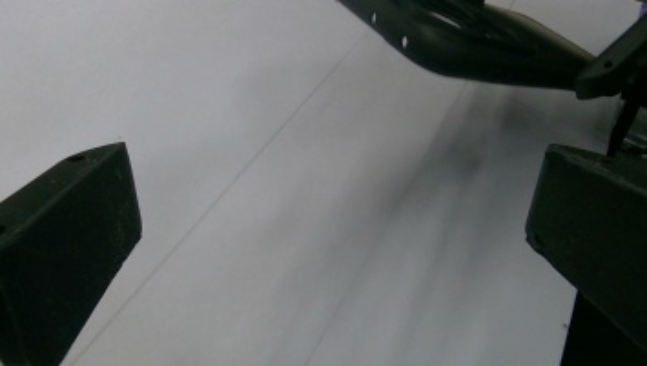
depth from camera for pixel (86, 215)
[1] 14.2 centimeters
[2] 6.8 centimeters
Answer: 2
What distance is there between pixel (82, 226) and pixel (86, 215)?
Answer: 0.2 centimeters.
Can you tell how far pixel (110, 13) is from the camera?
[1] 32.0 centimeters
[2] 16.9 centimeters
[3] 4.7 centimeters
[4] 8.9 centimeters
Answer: 1
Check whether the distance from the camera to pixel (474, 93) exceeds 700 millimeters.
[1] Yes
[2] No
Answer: 2
